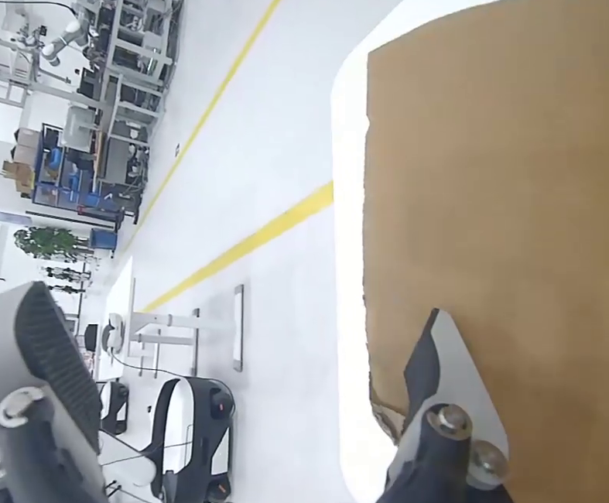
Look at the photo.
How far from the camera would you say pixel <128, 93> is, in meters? Seen from the camera, pixel <128, 93> lies at a depth of 4.738m.
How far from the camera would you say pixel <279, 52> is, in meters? Seen from the camera, pixel <279, 52> lies at a depth of 2.203m.
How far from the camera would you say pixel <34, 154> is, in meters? Seen from the camera, pixel <34, 154> lies at a depth of 4.880m.
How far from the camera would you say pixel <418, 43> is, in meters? Seen from the camera, pixel <418, 43> lies at a depth of 0.165m.
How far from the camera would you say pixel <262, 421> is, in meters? Seen from the camera, pixel <262, 421> lies at a depth of 1.683m.
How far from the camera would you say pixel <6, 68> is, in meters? Seen from the camera, pixel <6, 68> lies at a depth of 4.706m.
